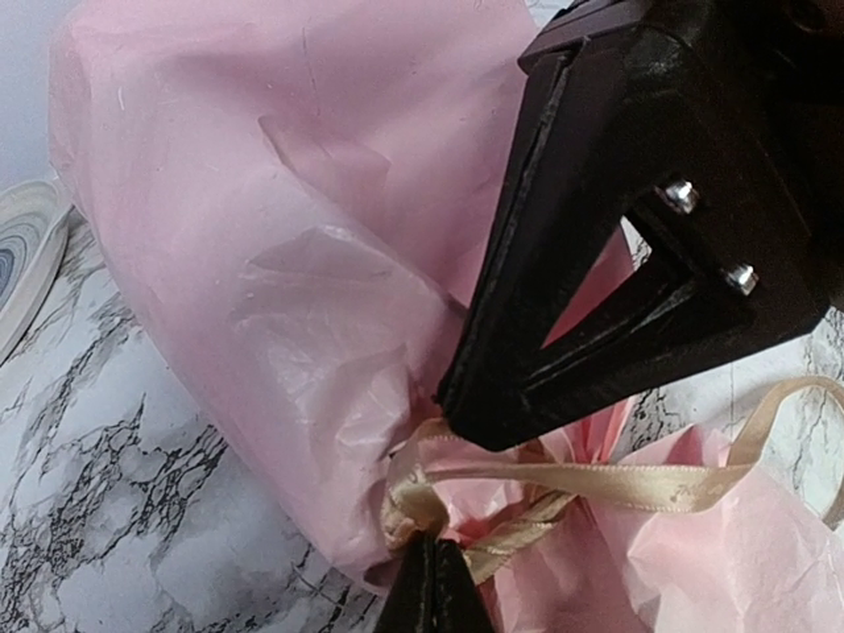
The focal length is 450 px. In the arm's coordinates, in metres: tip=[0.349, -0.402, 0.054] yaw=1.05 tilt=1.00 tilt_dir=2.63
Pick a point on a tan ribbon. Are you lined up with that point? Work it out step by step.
Tan ribbon: pixel (405, 500)
Where the gripper would land, going straight down: (438, 564)
Gap right in the picture ≈ -0.006 m
Gap up in the picture ≈ 0.012 m
Picture right, in the arm's axes = (cos(yaw), sin(yaw)) = (cos(1.05), sin(1.05)) = (0.498, 0.867)
Picture up, in the arm's axes = (-sin(yaw), cos(yaw)) = (-0.867, 0.498)
Move = gap right × picture right + gap up × picture up = -0.006 × (0.498, 0.867) + 0.012 × (-0.867, 0.498) = (-0.013, 0.001) m
Target = tip + move = (0.349, -0.402) + (-0.013, 0.001) = (0.336, -0.401) m
Length of the move = √((-0.013)² + 0.001²) = 0.013 m
Lined up (within 0.02 m)? 0.013 < 0.02, so yes
